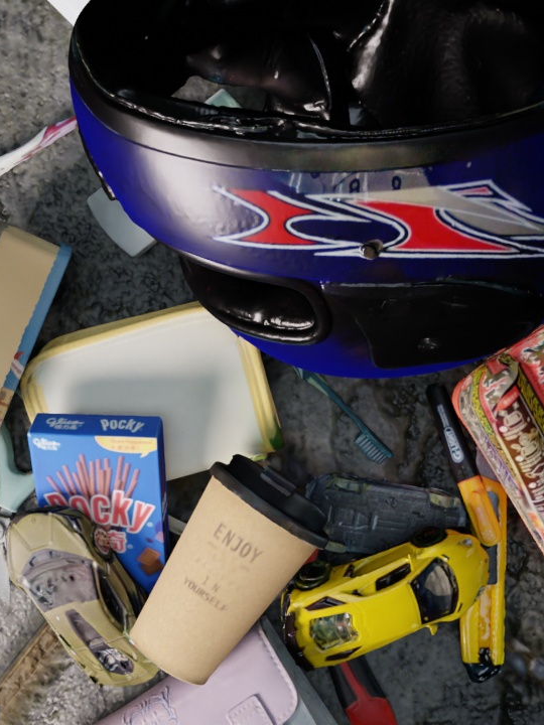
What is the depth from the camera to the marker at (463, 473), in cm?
67.0
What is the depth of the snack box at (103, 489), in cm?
63.8
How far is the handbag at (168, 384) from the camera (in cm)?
66.7
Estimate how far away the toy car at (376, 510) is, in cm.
66.9
